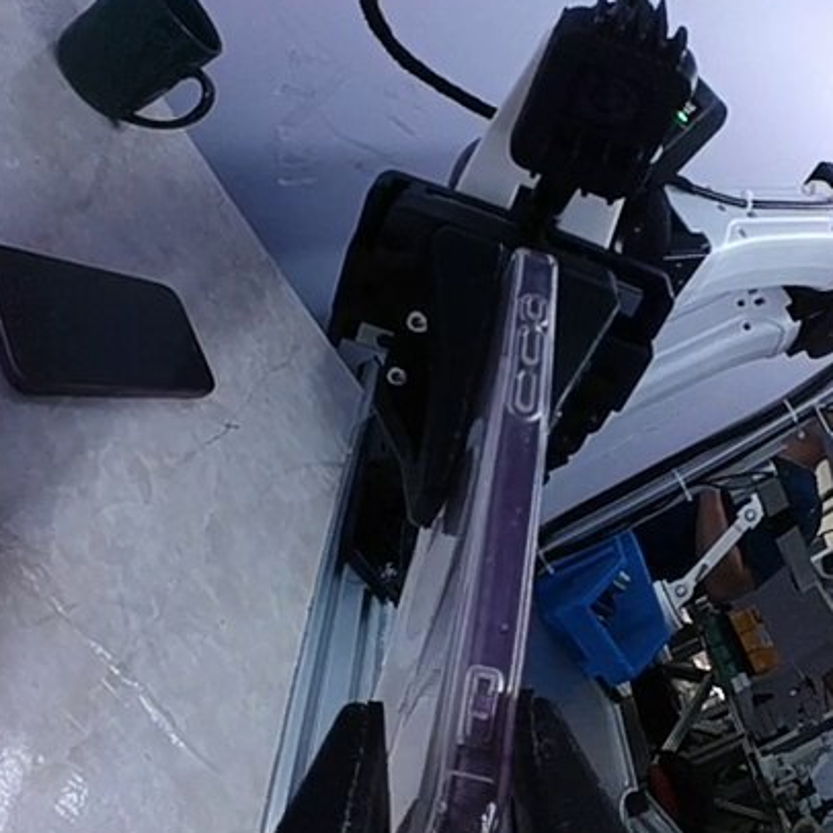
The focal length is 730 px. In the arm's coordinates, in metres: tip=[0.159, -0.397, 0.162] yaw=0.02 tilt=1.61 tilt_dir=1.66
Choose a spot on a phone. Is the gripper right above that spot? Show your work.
Phone: at (78, 329)
Where the gripper would land: (444, 729)
Offset right in the picture ≈ -0.078 m
Offset up in the picture ≈ 0.223 m
Picture right, in the arm's axes = (cos(yaw), sin(yaw)) = (cos(0.02), sin(0.02)) = (1.000, 0.020)
Picture up, in the arm's axes = (-sin(yaw), cos(yaw)) = (-0.020, 1.000)
Move = offset right * picture right + offset up * picture up = -0.078 * (1.000, 0.020) + 0.223 * (-0.020, 1.000) = (-0.082, 0.221) m
Target = tip + move = (0.159, -0.397) + (-0.082, 0.221) = (0.077, -0.176) m
Distance to move = sqrt((-0.082)^2 + 0.221^2) = 0.236 m
Lined up (within 0.02 m)? 0.236 >= 0.02, so no
